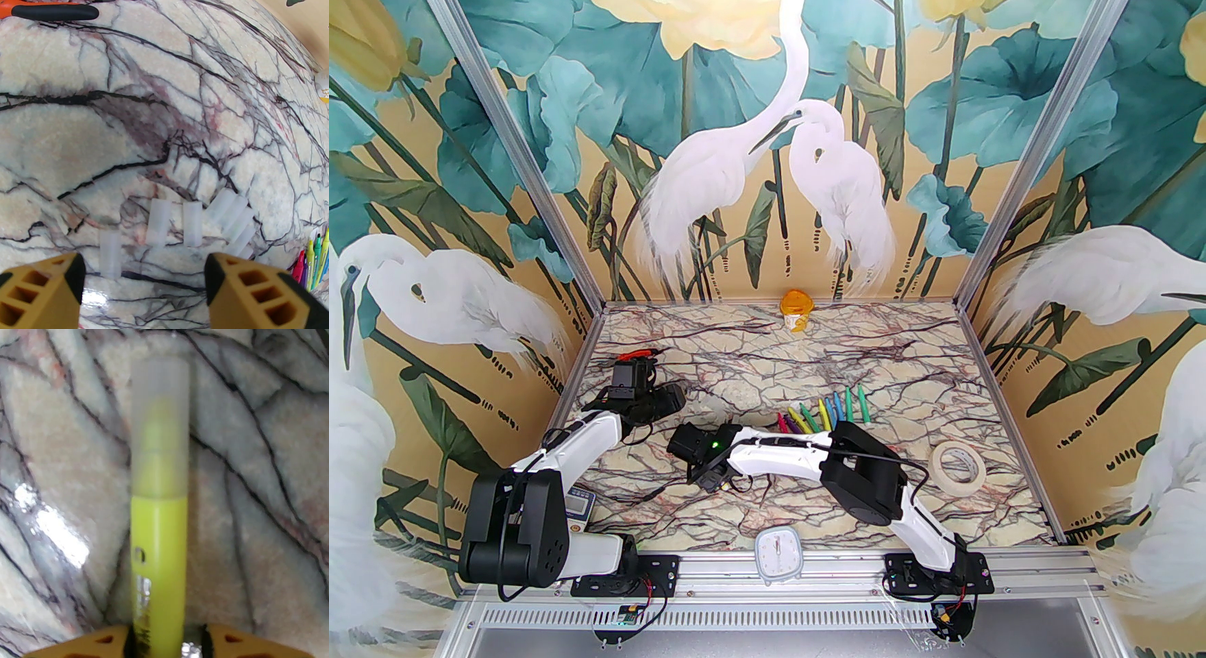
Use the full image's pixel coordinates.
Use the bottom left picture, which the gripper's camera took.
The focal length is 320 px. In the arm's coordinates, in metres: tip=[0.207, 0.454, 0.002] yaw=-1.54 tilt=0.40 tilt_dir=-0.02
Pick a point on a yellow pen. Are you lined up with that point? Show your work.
Yellow pen: pixel (160, 520)
Where the gripper would land: (178, 613)
Gap right in the image ≈ -0.005 m
Gap up in the image ≈ 0.034 m
Image right, in the arm's axes = (cos(yaw), sin(yaw)) = (cos(-1.54), sin(-1.54)) = (0.031, -1.000)
Image up, in the arm's axes = (-sin(yaw), cos(yaw)) = (1.000, 0.031)
Move = gap right × image right + gap up × image up = -0.005 × (0.031, -1.000) + 0.034 × (1.000, 0.031) = (0.034, 0.006) m
Goal = tip + move = (0.207, 0.454) + (0.034, 0.006) = (0.241, 0.460) m
Length of the move = √(0.034² + 0.006²) = 0.035 m
Lined up (within 0.02 m)? 0.035 ≥ 0.02, so no
